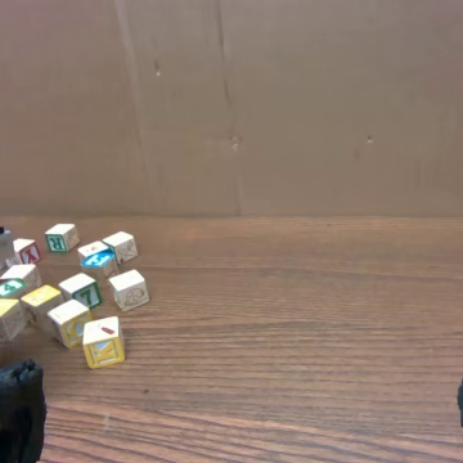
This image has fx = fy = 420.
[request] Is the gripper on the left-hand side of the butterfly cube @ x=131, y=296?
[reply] no
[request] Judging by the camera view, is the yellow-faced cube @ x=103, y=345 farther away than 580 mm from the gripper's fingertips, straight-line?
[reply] no
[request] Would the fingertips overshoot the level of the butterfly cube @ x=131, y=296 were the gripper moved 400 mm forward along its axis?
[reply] yes
